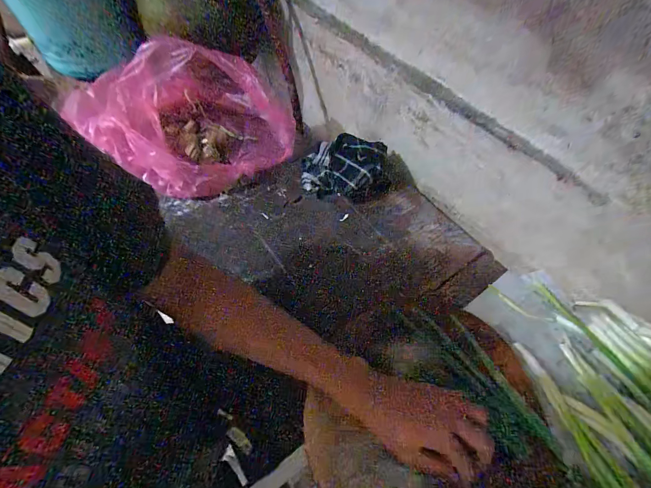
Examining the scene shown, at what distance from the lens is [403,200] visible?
554 millimetres

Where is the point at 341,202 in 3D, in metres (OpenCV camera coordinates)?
(0.029, -0.074, 0.549)

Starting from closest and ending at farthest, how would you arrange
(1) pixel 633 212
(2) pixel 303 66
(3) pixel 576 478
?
1. (3) pixel 576 478
2. (1) pixel 633 212
3. (2) pixel 303 66

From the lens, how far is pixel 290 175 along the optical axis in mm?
585

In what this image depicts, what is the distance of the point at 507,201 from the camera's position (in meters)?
0.47

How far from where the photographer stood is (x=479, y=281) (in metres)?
0.47

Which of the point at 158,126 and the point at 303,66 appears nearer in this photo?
the point at 158,126

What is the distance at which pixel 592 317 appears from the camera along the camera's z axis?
41.4 cm

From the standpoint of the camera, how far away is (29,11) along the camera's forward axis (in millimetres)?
600

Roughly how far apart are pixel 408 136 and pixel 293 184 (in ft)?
0.75

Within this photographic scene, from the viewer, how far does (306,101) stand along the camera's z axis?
0.81 m

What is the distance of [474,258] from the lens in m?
0.51

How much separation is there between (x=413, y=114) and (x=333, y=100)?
0.26m

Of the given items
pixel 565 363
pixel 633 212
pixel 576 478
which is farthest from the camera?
pixel 565 363

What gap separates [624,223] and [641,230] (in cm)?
1.7

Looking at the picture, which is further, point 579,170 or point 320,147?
point 320,147

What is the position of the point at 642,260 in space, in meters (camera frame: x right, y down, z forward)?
(0.388, 0.020, 0.375)

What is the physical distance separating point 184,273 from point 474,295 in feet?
1.32

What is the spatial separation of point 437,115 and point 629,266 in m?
0.32

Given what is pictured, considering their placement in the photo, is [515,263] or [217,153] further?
[217,153]

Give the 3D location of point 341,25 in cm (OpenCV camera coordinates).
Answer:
(3.0, -39.9, 56.1)

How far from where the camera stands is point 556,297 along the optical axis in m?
0.47

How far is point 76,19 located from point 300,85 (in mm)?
459
